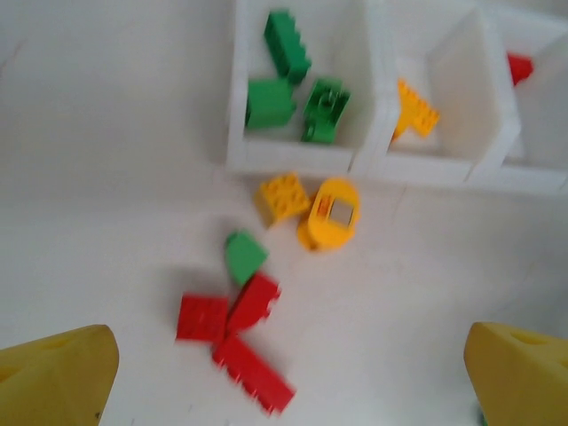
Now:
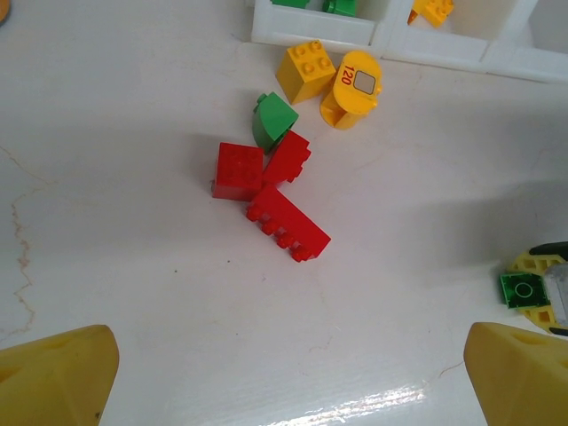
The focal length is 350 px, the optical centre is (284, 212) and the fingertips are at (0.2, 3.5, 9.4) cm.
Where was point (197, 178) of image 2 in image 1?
[163, 317]
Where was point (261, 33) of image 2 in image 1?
[234, 166]
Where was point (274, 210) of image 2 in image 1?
[237, 362]
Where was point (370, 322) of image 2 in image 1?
out of view
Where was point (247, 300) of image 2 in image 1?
out of view
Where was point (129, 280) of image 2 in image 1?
out of view
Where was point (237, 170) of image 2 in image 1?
[198, 325]
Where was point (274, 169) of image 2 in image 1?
[239, 316]
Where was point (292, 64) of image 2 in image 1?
[264, 200]
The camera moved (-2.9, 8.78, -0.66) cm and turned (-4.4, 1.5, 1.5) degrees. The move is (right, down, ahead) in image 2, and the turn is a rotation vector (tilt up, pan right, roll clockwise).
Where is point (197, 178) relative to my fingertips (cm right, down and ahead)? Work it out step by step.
Same point in image 1: (163, 317)
Lens distortion: small
With the camera's turn undone = (163, 317) rotated by (4.4, -1.5, -1.5) degrees = (158, 292)
Parallax in y = 292 - 178 = 114 px
Pixels from centre = 292 - 212 = 80 px
Depth = (focal length × move down - pixels from centre × move ahead) / parallax = (350 × 8.78 - 80 × (-0.66)) / 114 = (3073 - (-52.8)) / 114 = 3125.8 / 114 = 27.4 cm
Right of the camera = (x - centre x) × depth / focal length = (197 - 284) × 27.4 / 350 = -6.8 cm
Down from the camera = (y - centre y) × depth / focal length = (178 - 212) × 27.4 / 350 = -2.7 cm
Offset = (right, down, depth) - fingertips = (-6.8, -2.7, 27.4) - (0.2, 3.5, 9.4) = (-7.0, -6.2, 18.0) cm
Is that point where the fingertips would close? no
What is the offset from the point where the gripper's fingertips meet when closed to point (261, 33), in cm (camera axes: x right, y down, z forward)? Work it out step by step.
Same point in image 1: (234, 166)
Lens distortion: small
With the camera's turn undone = (234, 166) rotated by (4.4, -1.5, -1.5) degrees = (222, 140)
Parallax in y = 140 - 33 = 107 px
Pixels from centre = 140 - 212 = -72 px
Depth = (focal length × move down - pixels from centre × move ahead) / parallax = (350 × 8.78 - (-72) × (-0.66)) / 107 = (3073 - 47.52) / 107 = 3025.48 / 107 = 28.3 cm
Right of the camera ≈ -1.9 cm
Down from the camera ≈ -14.7 cm
Offset = (right, down, depth) - fingertips = (-1.9, -14.7, 28.3) - (0.2, 3.5, 9.4) = (-2.1, -18.2, 18.9) cm
Is that point where the fingertips would close? no
